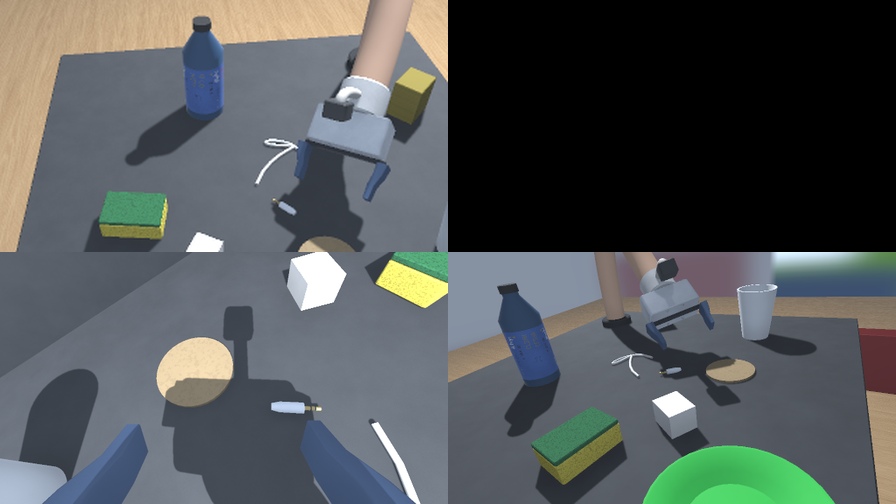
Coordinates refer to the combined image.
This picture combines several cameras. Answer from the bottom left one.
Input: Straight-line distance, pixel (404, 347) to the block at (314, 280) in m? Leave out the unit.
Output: 0.106
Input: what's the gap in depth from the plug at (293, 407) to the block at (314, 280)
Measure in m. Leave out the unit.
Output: 0.030
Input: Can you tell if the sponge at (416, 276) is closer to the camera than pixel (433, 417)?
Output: no
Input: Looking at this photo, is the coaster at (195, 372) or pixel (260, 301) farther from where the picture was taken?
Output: pixel (260, 301)
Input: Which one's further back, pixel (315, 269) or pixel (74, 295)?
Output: pixel (74, 295)
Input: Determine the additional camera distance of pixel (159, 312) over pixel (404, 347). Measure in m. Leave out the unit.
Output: 0.084
